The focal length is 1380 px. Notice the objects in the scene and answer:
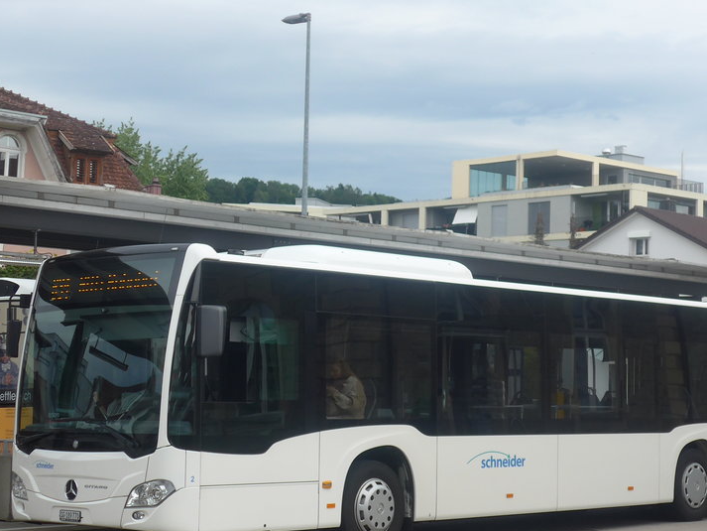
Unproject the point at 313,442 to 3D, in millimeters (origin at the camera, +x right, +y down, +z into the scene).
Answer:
(-375, 1675, 13060)

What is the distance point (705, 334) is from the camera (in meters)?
18.0

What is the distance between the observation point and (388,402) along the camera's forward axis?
548 inches

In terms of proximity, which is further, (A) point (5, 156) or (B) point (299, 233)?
(A) point (5, 156)

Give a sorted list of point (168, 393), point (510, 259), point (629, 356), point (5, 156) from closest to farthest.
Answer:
point (168, 393) → point (629, 356) → point (510, 259) → point (5, 156)

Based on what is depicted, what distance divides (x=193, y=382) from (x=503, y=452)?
4.29m

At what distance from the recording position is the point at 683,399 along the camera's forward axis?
57.6ft

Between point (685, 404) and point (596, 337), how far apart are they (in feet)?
6.67

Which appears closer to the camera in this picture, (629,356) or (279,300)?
(279,300)

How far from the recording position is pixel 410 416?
1411 cm

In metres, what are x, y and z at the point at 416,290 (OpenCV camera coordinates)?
(0.67, 0.26, 14.47)

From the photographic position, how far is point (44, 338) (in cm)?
1337

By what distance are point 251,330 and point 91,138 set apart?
42.1 meters

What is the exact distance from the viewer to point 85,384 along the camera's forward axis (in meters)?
12.8

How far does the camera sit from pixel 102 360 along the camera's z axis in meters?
12.8

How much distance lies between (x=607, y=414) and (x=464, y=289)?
2.86 meters

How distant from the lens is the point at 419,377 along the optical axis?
46.8ft

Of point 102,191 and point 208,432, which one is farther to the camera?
point 102,191

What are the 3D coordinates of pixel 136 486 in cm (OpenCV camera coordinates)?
(-190, 193, 1211)

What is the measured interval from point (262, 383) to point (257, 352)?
11.3 inches

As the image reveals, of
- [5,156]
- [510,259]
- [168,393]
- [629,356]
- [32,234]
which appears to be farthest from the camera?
[5,156]

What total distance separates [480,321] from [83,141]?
131 ft

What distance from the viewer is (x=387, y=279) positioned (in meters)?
14.2
